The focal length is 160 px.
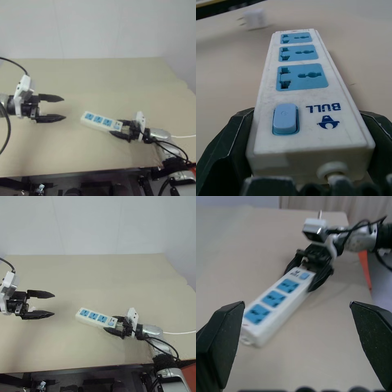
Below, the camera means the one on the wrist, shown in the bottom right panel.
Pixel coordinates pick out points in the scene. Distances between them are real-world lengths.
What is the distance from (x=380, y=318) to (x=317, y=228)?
24.8 cm

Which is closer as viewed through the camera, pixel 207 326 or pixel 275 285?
pixel 207 326

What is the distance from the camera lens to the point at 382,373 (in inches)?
2.94

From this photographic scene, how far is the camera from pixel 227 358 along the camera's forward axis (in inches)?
2.81

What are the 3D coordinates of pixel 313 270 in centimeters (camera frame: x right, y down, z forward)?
(4.0, -4.8, 33.8)

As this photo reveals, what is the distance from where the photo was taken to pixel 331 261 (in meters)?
0.34

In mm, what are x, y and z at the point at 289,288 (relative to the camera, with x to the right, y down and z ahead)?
(-8, -9, 303)

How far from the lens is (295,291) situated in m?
0.30

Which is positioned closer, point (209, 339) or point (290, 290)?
point (209, 339)

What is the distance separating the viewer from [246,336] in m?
0.25

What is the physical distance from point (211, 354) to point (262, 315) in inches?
7.86

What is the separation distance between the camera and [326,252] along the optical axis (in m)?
0.34

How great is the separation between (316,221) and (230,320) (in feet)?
0.89

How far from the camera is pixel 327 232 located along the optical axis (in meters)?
0.30

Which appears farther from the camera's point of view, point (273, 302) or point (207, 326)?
point (273, 302)

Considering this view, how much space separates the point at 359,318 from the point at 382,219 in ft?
1.20

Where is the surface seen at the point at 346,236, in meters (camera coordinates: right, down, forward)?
(0.107, -0.118, 0.343)

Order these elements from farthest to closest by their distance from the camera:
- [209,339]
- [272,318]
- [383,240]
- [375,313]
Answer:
[383,240] → [272,318] → [375,313] → [209,339]

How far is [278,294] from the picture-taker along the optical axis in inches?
11.48

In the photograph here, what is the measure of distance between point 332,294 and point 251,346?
185 millimetres

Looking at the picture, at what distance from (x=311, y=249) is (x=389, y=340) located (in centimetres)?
29.6

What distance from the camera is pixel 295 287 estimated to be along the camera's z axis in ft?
1.00

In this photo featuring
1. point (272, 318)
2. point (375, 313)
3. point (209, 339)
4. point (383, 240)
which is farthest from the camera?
point (383, 240)
